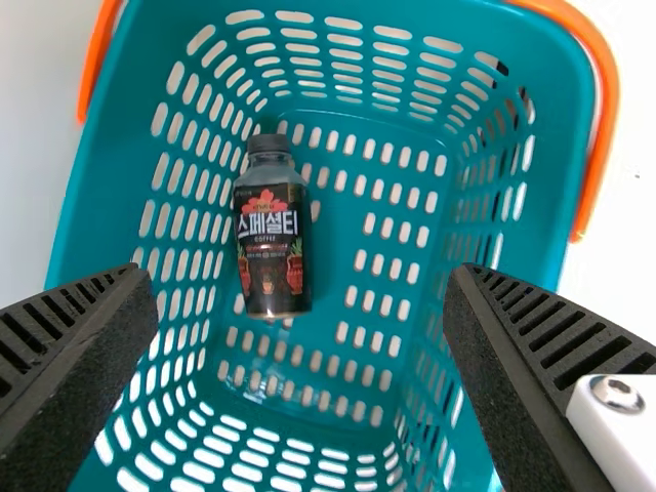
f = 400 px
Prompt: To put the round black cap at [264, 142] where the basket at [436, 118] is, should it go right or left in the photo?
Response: Right.

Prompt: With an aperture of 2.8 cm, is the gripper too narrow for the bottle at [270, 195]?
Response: Yes.

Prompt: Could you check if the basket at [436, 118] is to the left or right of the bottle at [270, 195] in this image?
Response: Right.

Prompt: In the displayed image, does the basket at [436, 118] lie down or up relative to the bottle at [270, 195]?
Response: Up.

